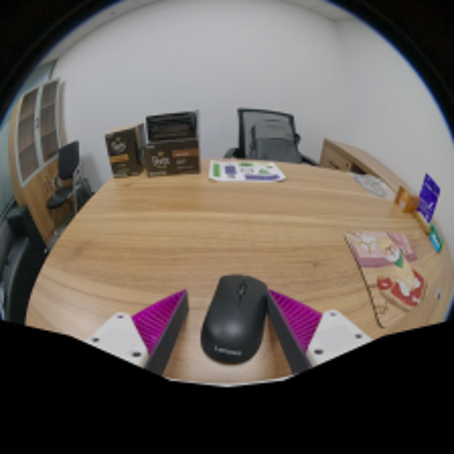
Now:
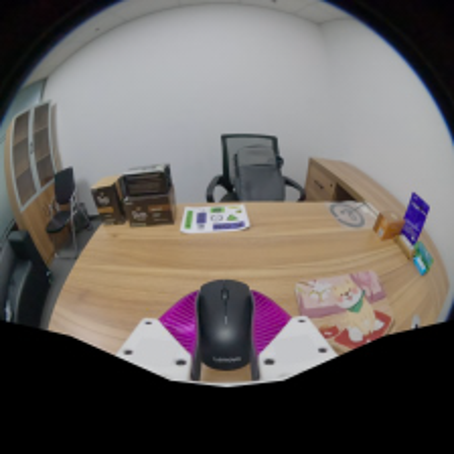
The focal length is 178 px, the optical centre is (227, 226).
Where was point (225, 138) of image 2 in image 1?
[242, 112]
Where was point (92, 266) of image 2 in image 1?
[96, 216]
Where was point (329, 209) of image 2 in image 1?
[353, 178]
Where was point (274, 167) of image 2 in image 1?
[291, 142]
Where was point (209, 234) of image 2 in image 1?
[242, 182]
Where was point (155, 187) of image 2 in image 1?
[182, 130]
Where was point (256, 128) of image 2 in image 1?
[271, 107]
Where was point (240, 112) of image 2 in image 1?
[255, 90]
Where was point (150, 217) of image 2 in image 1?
[173, 165]
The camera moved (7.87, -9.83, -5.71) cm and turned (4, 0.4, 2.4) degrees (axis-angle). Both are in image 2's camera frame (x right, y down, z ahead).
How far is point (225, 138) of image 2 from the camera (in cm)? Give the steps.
In image 1: (242, 112)
Lens distortion: too large to triangulate
Estimated depth ≈ 115.8 cm
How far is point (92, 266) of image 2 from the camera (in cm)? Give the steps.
In image 1: (96, 216)
Lens distortion: too large to triangulate
Estimated depth ≈ 36.7 cm
